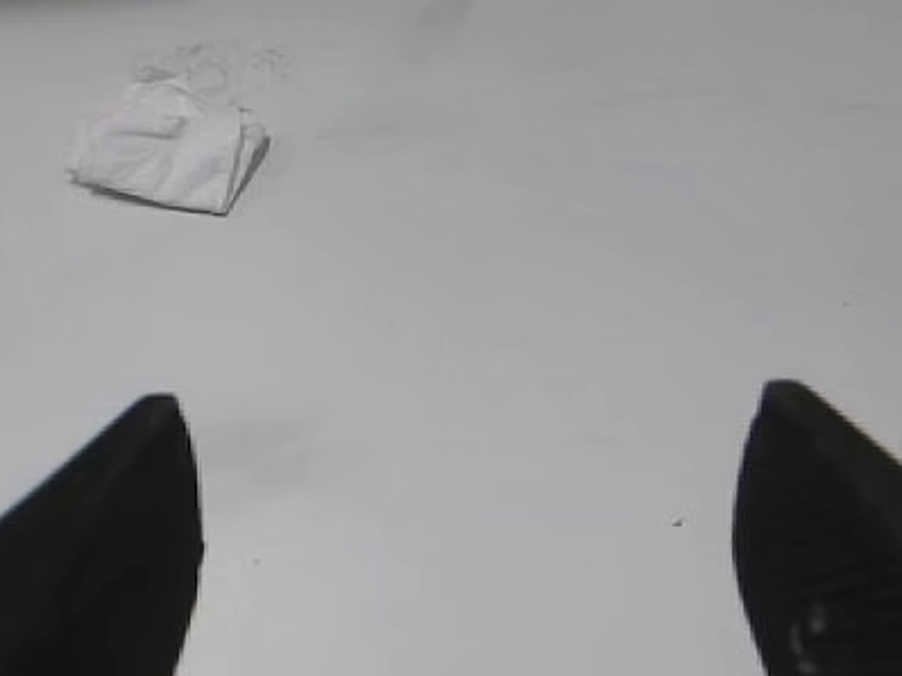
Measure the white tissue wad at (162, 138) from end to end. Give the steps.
Physical span ≈ 6.5 cm
Edge pixels: (93, 116), (254, 169)
Apparent span = √((254 - 93)² + (169 - 116)²) = 169 px
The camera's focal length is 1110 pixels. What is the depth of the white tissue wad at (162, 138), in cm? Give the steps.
Distance = focal length × physical span / apparent span = 1110 × 6.5 / 169 = 42.7 cm
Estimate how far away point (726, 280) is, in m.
0.396
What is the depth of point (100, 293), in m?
0.393
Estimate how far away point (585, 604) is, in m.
0.321
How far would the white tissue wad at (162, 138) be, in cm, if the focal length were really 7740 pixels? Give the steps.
Distance = focal length × physical span / apparent span = 7740 × 6.5 / 169 = 297.7 cm
